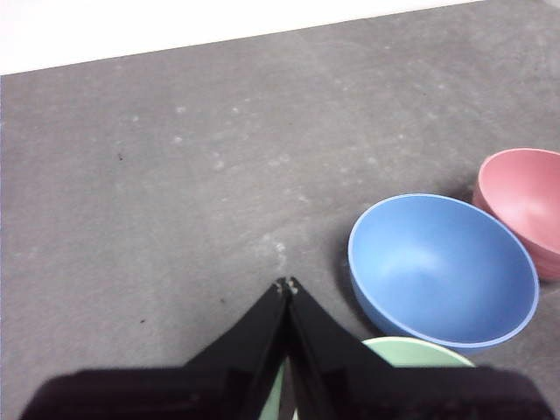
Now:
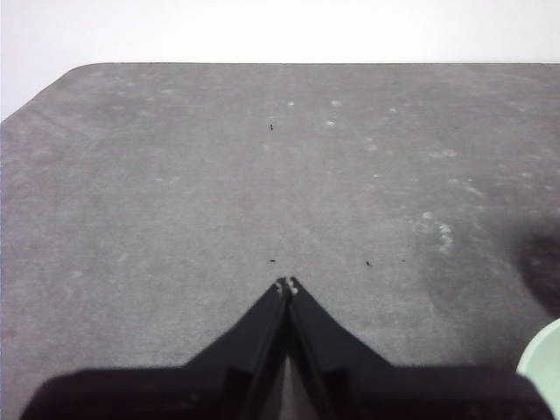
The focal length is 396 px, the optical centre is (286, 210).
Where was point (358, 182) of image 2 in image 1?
[209, 211]
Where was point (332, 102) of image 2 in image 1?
[177, 109]
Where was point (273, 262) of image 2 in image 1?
[143, 322]
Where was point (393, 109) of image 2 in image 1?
[235, 109]
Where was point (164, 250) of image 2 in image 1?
[42, 338]
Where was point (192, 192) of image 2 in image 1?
[55, 262]
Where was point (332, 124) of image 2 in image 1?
[180, 141]
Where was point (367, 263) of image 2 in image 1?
[222, 301]
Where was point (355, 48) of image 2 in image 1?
[191, 30]
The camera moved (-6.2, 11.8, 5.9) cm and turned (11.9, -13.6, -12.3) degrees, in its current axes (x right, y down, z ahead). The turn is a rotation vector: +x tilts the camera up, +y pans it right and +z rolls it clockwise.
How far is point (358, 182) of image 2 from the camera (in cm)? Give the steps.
Same point in image 1: (209, 211)
Lens distortion: small
Corrected for the turn = (209, 211) rotated by (-11.9, 13.6, 12.3) degrees = (296, 287)
Disparity in y = 287 - 182 = 105 px
Pixels from centre = 287 - 210 = 77 px
Depth = (focal length * move down - pixels from centre * move ahead) / disparity = (396 * 11.8 - 77 * 5.9) / 105 = (4672.8 - 454.3) / 105 = 4218.5 / 105 = 40.2 cm
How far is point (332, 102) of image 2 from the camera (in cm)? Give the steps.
Same point in image 1: (177, 109)
Lens distortion: small
Corrected for the turn = (177, 109) rotated by (-11.9, 13.6, 12.3) degrees = (289, 185)
Disparity in y = 185 - 102 = 83 px
Pixels from centre = 185 - 210 = -25 px
Depth = (focal length * move down - pixels from centre * move ahead) / disparity = (396 * 11.8 - (-25) * 5.9) / 83 = (4672.8 - (-147.5)) / 83 = 4820.3 / 83 = 58.1 cm
